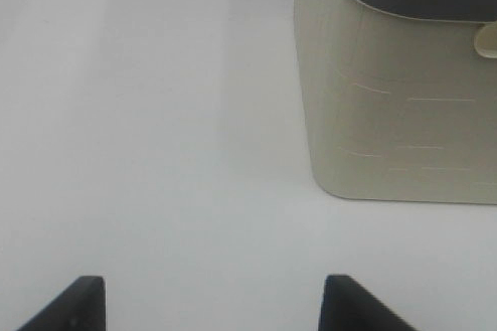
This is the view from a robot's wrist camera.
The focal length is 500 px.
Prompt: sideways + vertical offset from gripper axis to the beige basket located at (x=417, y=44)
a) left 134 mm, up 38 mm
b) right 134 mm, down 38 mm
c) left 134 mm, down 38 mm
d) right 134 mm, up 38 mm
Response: d)

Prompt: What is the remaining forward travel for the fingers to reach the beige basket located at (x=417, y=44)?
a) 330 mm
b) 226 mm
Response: b)

